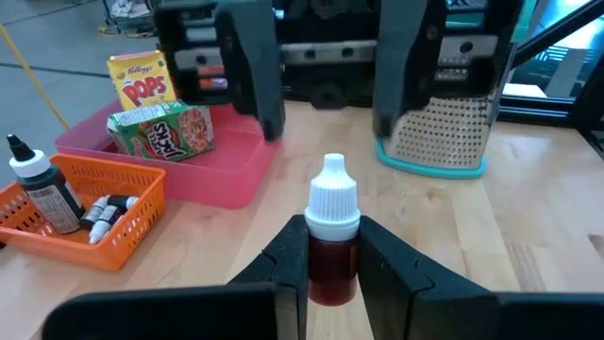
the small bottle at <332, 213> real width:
1.5cm
